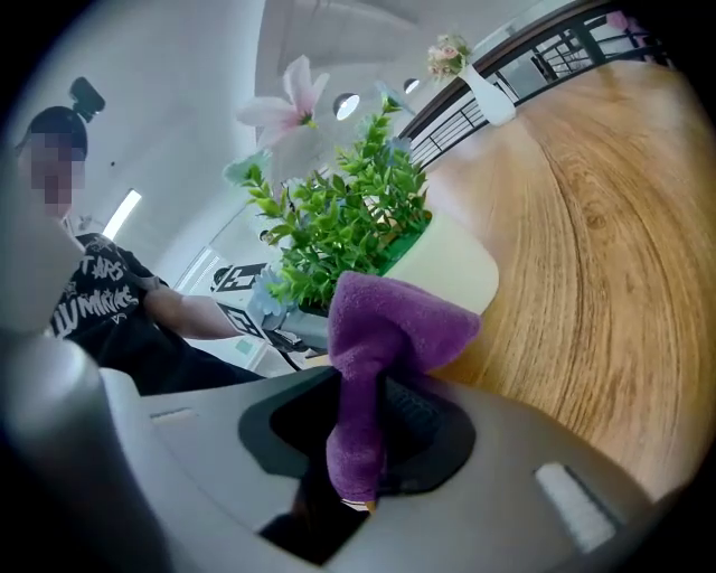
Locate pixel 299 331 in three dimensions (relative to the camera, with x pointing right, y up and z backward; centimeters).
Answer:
(-5.6, -4.4, -14.3)

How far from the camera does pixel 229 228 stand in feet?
7.81

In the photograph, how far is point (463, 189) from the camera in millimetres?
264

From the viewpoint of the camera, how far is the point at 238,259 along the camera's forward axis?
257.9cm

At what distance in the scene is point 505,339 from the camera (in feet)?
0.29

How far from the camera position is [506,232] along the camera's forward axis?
0.14 meters

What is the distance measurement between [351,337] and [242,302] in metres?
0.12

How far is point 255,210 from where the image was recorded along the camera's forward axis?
2514 millimetres

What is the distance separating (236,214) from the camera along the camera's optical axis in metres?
2.36

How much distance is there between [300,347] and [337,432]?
94mm

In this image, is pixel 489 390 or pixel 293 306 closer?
pixel 489 390

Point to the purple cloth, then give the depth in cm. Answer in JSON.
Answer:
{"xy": [392, 319], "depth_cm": 9.2}

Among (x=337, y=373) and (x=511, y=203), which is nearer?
(x=337, y=373)

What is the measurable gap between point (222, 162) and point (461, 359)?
10.567ft

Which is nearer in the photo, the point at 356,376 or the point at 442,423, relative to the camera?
the point at 442,423

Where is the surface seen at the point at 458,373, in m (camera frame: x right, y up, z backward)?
(0.068, -0.064, -0.102)

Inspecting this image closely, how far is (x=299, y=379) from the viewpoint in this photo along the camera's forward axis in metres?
0.07

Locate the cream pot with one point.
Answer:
(453, 263)
